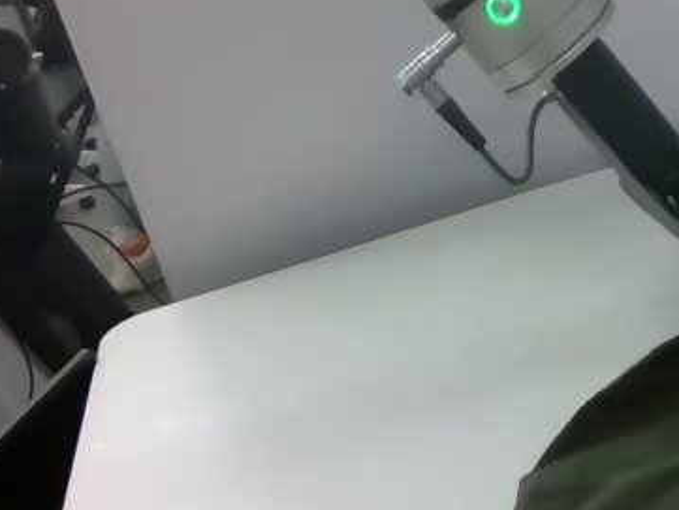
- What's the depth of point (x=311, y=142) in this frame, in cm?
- 76.8 centimeters
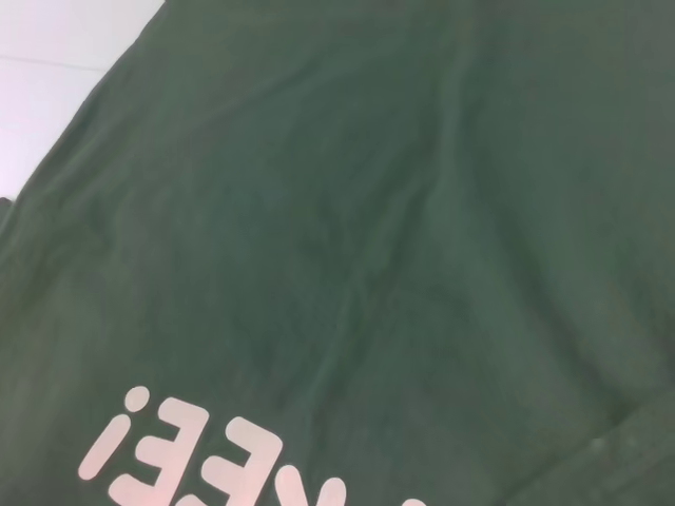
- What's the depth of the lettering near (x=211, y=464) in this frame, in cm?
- 30.0 centimeters
